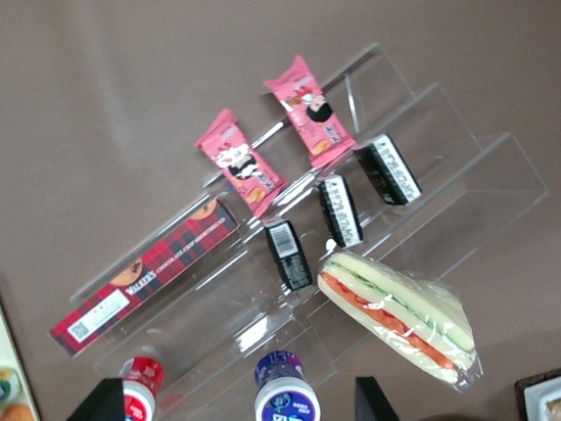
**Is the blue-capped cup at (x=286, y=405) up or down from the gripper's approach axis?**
down

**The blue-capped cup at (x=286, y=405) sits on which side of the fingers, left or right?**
right

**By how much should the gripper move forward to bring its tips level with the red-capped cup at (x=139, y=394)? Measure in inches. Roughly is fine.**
8 inches

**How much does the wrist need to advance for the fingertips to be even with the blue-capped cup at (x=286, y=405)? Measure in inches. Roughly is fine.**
6 inches

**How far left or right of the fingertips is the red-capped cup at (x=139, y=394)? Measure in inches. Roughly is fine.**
5 inches left

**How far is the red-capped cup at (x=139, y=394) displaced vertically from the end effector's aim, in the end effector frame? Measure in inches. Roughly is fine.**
5 inches down

